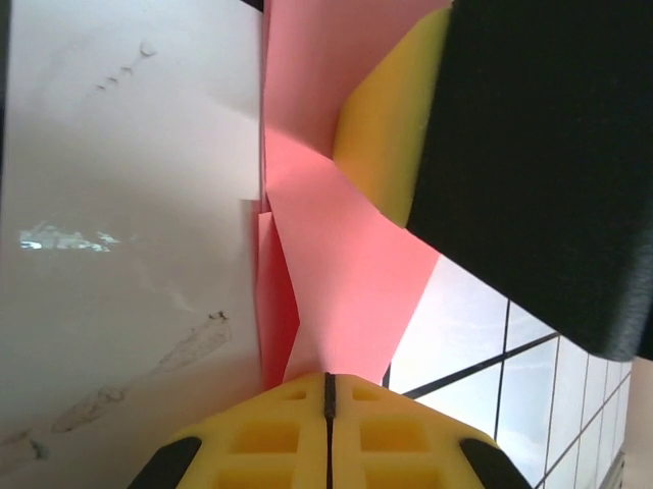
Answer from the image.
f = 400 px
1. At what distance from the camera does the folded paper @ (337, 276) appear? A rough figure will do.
Around 11 centimetres
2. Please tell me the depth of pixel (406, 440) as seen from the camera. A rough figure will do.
Around 7 centimetres
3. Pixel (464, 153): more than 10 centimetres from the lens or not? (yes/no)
No
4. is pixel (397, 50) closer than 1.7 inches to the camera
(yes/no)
No
